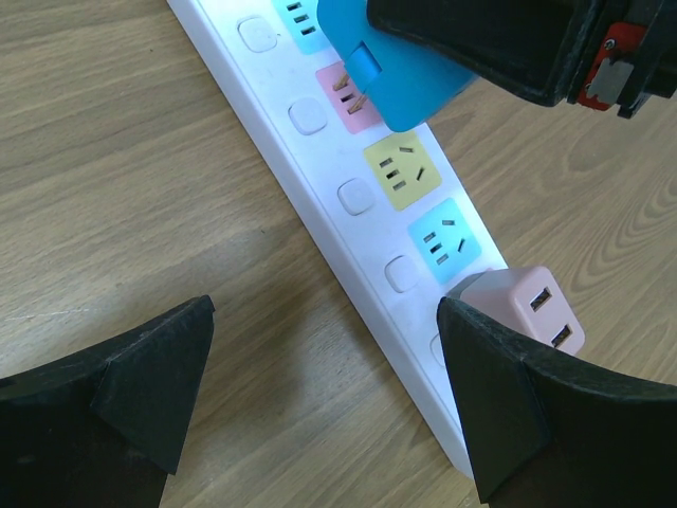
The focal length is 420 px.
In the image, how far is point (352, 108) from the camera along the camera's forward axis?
0.633 ft

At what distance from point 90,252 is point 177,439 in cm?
9.4

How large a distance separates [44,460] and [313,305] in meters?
0.143

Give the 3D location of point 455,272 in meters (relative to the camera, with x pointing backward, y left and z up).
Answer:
(-0.205, -0.056, -0.006)

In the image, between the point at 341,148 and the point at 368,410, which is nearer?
the point at 341,148

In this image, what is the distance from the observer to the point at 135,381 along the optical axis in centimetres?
9.6

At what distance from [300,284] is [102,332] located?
0.088 m

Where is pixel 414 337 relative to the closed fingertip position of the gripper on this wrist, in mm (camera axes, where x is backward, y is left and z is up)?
(-42, -39, -19)

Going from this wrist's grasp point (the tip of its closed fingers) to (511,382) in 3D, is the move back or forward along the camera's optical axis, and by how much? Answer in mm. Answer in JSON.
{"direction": "back", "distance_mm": 61}

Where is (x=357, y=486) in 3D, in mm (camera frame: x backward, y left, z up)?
(-202, -8, -111)

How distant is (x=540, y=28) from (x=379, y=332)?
139 mm

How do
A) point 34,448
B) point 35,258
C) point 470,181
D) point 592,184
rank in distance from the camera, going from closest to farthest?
1. point 34,448
2. point 35,258
3. point 470,181
4. point 592,184

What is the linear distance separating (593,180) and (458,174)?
4.91 inches

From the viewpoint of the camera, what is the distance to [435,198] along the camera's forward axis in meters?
0.206

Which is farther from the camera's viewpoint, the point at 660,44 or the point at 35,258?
the point at 35,258

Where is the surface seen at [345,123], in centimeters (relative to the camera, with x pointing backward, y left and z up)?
(-19.2, -0.2, 6.3)

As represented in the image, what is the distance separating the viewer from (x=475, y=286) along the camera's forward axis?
184 mm

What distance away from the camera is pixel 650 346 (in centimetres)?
30.1

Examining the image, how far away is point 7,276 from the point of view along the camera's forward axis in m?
0.159

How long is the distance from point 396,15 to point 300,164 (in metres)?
0.069

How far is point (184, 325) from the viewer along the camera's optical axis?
0.413ft

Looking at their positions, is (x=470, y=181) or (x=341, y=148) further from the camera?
(x=470, y=181)

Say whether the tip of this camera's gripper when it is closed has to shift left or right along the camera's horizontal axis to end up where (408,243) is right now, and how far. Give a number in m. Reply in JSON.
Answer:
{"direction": "right", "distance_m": 0.038}

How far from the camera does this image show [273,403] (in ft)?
0.629

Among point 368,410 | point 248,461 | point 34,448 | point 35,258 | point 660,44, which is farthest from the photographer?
point 368,410

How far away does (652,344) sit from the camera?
11.90 inches

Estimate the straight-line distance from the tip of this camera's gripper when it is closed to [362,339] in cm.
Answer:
7.0
